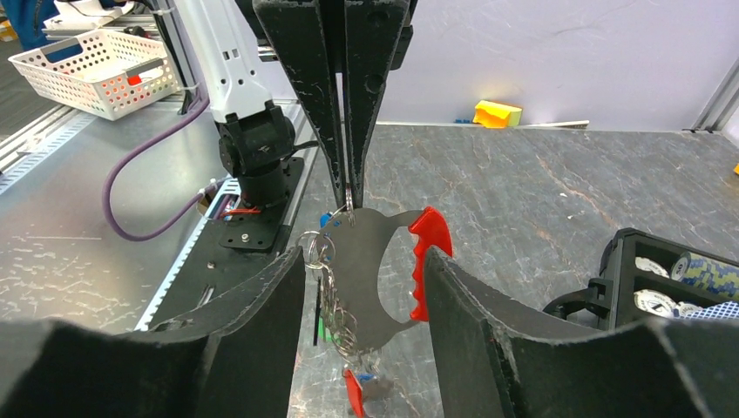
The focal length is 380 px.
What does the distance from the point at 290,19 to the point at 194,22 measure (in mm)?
318

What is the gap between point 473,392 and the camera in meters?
0.081

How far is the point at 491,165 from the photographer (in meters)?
0.604

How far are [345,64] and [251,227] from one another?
1.266 feet

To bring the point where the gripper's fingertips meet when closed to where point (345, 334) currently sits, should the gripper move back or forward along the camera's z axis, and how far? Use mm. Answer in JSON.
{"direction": "forward", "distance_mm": 61}

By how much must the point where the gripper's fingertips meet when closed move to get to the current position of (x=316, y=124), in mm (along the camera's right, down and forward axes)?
(-21, -56, 21)

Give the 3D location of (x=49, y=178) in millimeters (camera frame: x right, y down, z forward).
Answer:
(-516, -52, 605)

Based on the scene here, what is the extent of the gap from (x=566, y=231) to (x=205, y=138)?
2.000ft

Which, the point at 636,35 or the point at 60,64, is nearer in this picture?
the point at 636,35

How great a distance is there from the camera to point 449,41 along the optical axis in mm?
674

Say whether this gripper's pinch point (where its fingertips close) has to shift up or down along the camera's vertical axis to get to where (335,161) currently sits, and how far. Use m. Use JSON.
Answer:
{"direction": "up", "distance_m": 0.041}

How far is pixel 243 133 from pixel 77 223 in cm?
30.2

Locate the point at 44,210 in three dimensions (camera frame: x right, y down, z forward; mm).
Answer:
(-472, 0, 545)

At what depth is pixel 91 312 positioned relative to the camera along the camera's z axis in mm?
418

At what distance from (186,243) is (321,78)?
41.5cm

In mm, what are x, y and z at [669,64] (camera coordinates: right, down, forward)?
(532, -256, 657)

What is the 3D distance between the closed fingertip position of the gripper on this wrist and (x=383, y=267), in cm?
31.4

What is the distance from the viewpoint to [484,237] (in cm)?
49.0

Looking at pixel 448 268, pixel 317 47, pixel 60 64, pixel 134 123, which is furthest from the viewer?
pixel 60 64

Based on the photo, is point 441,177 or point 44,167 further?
point 44,167

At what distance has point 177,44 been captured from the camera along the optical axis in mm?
709

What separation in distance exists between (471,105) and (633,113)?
0.310 m

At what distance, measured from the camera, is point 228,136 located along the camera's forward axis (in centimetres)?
42.9

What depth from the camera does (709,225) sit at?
1.626 feet

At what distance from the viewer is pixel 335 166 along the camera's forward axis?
0.615 feet

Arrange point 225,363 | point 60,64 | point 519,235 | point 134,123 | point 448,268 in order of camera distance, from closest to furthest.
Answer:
point 225,363 → point 448,268 → point 519,235 → point 134,123 → point 60,64

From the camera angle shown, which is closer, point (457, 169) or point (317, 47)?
point (317, 47)
